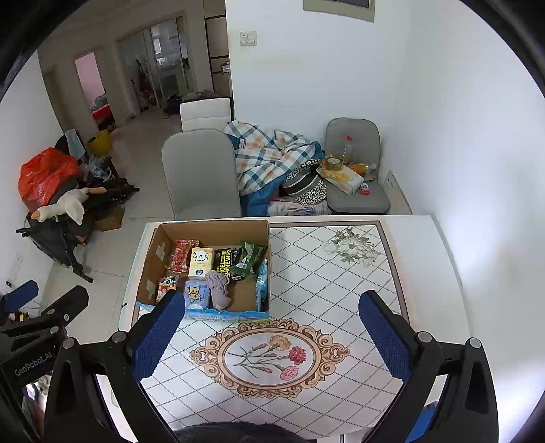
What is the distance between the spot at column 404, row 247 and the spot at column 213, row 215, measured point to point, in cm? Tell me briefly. About 88.7 cm apart.
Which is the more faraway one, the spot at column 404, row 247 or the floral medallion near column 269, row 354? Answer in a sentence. My answer is the spot at column 404, row 247.
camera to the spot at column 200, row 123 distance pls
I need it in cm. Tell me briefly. 126.7 cm from the camera.
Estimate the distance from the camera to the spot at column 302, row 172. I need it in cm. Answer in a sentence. The depth is 112.7 cm.
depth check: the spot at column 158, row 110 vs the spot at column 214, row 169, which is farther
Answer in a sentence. That would be the spot at column 158, row 110.
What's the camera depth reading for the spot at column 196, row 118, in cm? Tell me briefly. 123.9 cm from the camera.
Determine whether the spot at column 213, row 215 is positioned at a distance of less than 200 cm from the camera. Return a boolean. true
